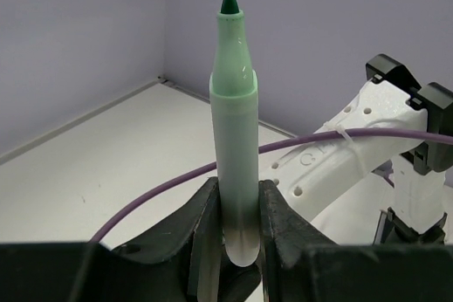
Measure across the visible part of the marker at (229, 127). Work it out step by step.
Real size ≈ 1.4 cm
Edge pixels: (213, 127), (258, 127)
Size in the image = 258 − 213 = 45 px
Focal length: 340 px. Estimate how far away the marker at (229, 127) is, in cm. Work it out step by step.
Distance from the camera = focal length × real size / size in the image = 340 × 1.4 / 45 = 10.6 cm
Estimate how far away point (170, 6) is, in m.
0.97
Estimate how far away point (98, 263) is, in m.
0.03
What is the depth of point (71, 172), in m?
0.67
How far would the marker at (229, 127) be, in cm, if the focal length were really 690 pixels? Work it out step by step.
Distance from the camera = focal length × real size / size in the image = 690 × 1.4 / 45 = 21.5 cm
